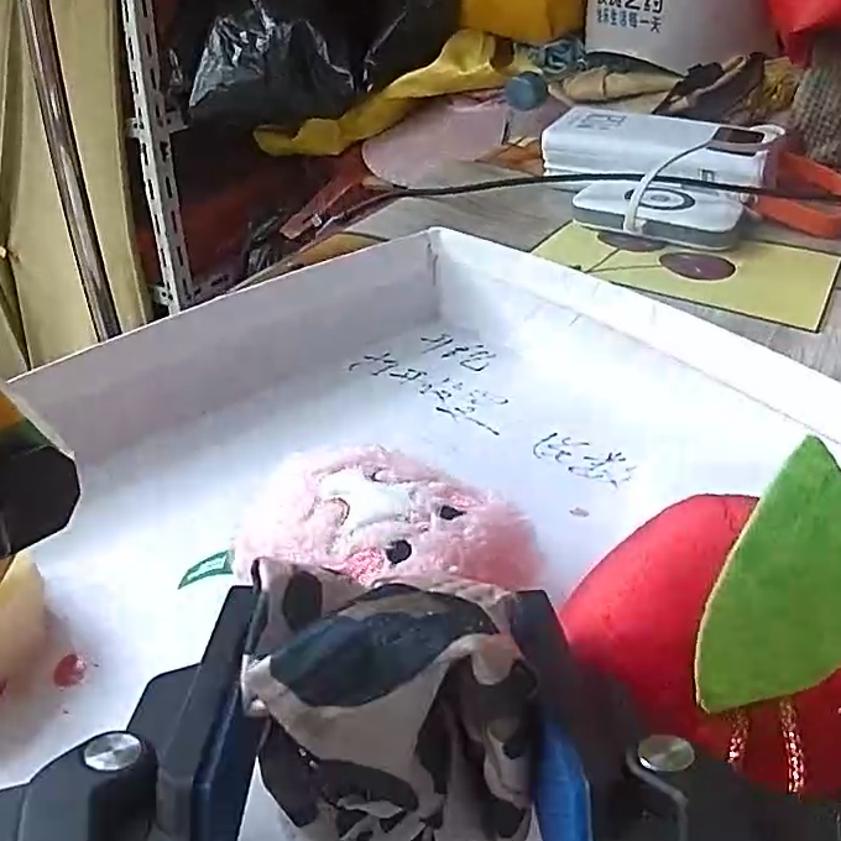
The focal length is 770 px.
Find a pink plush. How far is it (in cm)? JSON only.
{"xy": [362, 513], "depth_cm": 17.0}
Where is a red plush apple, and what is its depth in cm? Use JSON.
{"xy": [630, 620], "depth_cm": 12.2}
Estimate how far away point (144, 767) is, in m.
0.075
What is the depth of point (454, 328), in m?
0.324
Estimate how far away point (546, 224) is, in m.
0.421
